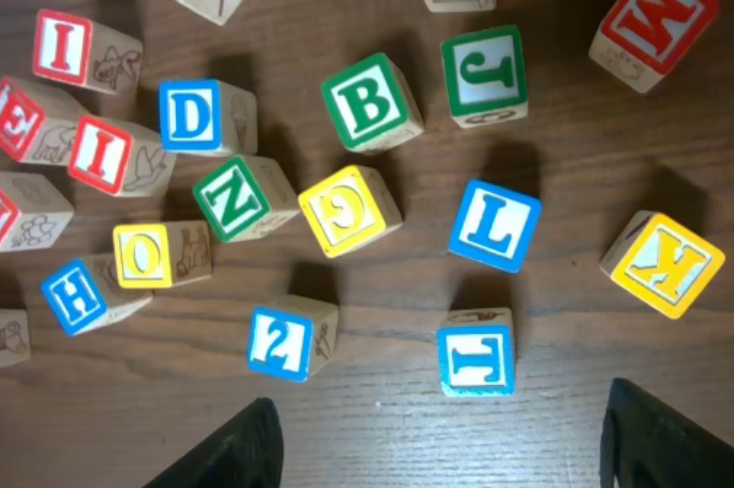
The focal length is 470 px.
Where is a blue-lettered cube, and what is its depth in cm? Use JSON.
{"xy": [497, 215], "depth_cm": 18.4}
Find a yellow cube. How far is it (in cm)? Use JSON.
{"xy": [349, 205], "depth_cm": 19.5}
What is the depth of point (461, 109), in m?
0.18
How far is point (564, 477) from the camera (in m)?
0.22
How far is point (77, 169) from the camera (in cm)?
21.9
